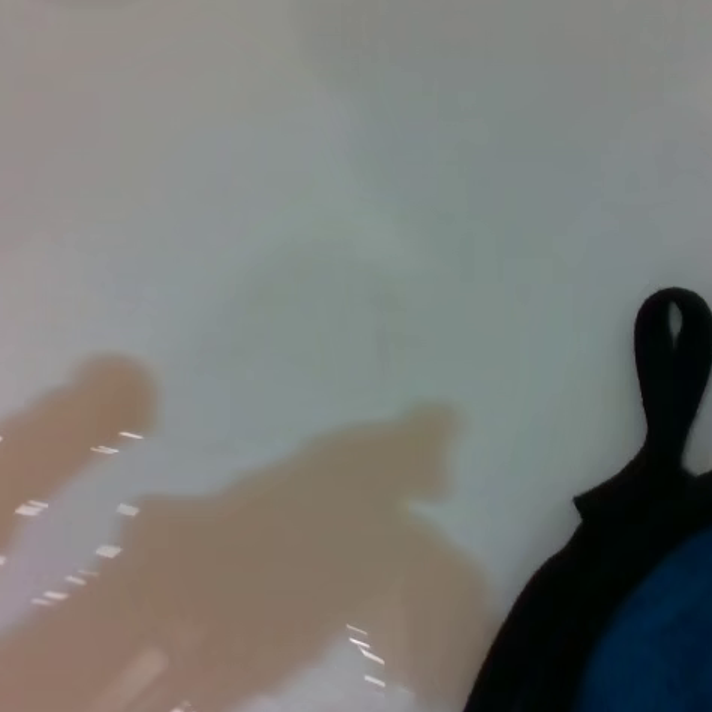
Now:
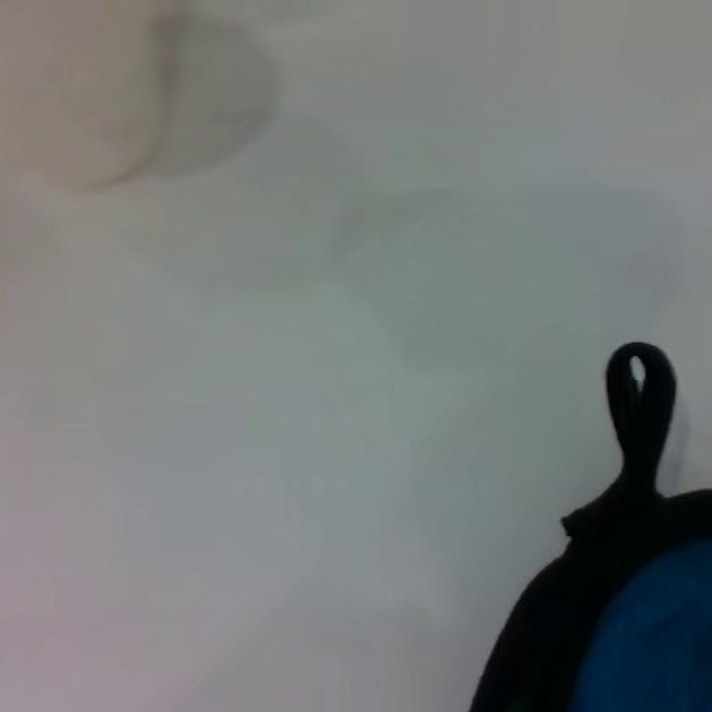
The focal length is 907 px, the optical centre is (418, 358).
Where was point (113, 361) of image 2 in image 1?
[11, 96]
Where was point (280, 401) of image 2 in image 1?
[201, 109]
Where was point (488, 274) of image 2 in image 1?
out of view
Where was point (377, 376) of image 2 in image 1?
[304, 62]
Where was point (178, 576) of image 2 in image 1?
[129, 307]
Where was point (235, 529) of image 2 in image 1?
[179, 251]
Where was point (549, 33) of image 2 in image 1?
out of view
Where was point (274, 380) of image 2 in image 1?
[190, 87]
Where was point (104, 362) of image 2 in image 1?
[2, 99]
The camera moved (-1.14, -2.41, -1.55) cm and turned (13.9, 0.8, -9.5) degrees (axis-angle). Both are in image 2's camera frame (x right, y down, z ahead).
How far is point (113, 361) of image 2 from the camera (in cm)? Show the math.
Same point in image 1: (11, 96)
Lens distortion: small
Corrected for the turn = (11, 96) rotated by (-13.9, -0.8, 9.5) degrees = (44, 260)
Disparity in y = 260 - 361 = -101 px
Pixels from centre = 260 - 358 = -98 px
Depth = (focal length * move down - pixels from centre * move ahead) / disparity = (907 * (-2.41) - (-98) * (-1.55)) / (-101) = (-2185.87 - 151.9) / (-101) = -2337.77 / (-101) = 23.1 cm
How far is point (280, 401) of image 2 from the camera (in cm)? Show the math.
Same point in image 1: (201, 109)
Lens distortion: small
Corrected for the turn = (201, 109) rotated by (-13.9, -0.8, 9.5) degrees = (221, 302)
Disparity in y = 302 - 401 = -99 px
Pixels from centre = 302 - 358 = -56 px
Depth = (focal length * move down - pixels from centre * move ahead) / disparity = (907 * (-2.41) - (-56) * (-1.55)) / (-99) = (-2185.87 - 86.8) / (-99) = -2272.67 / (-99) = 23.0 cm
